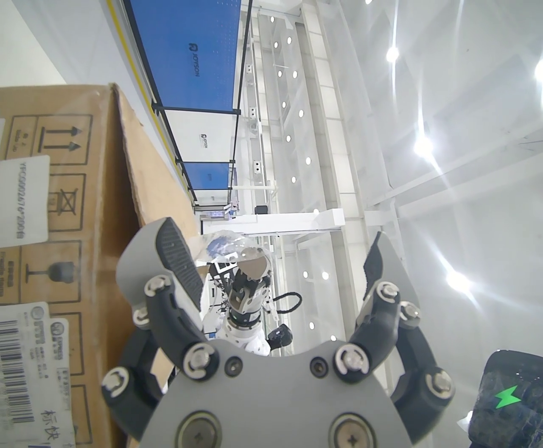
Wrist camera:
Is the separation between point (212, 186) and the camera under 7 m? Yes
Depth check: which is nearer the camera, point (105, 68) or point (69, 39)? It's point (69, 39).
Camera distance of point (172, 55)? Roughly 1.98 m from the viewpoint.
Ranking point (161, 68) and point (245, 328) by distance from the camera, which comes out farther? Point (161, 68) is the farther one.
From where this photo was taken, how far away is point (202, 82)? 2.35 m, roughly.
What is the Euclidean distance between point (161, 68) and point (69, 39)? Close to 1.21 m.
